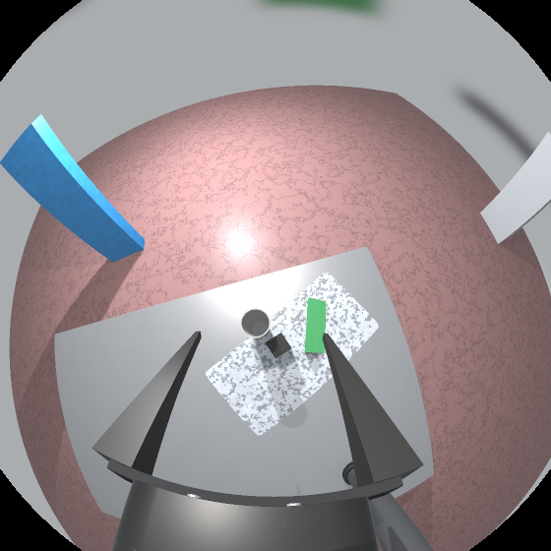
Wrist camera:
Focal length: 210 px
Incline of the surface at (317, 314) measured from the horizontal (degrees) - 32 deg
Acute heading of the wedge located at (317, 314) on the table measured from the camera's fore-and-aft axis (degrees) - 10 deg
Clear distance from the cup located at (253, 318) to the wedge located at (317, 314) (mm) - 95 mm
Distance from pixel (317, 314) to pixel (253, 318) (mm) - 168 mm
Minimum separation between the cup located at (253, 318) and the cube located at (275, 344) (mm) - 15 mm
